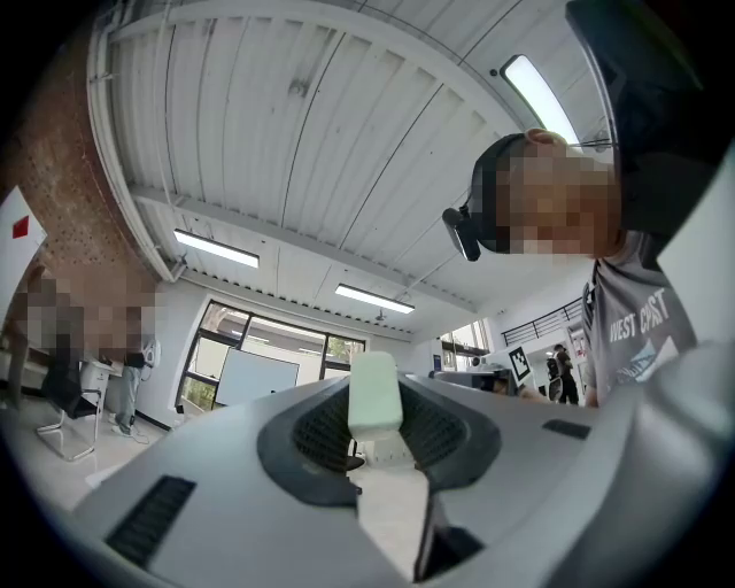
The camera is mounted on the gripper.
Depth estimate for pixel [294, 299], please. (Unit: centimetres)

323.3

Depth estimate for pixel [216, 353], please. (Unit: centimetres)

256.3

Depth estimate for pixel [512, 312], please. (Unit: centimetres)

710.8

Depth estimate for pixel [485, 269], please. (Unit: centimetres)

223.5

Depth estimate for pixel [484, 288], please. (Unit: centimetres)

264.1

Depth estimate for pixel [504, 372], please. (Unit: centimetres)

22.5

